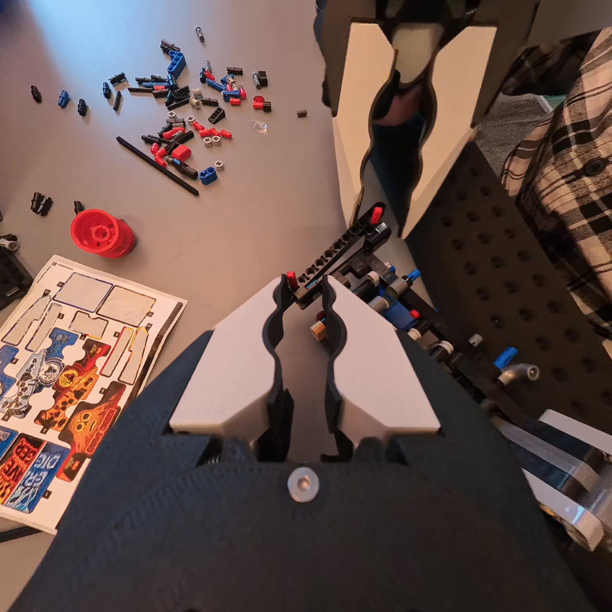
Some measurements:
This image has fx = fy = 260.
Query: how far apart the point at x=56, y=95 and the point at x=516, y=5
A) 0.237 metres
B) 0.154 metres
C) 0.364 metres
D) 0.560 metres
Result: C
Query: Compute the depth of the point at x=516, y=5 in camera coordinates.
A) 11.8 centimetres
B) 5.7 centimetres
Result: A
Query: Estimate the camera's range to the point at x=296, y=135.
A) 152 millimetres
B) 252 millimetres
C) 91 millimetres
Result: B
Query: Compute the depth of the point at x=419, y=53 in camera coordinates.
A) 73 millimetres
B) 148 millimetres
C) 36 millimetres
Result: B
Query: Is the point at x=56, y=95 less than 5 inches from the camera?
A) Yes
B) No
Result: B
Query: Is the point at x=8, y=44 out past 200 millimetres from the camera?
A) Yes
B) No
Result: A
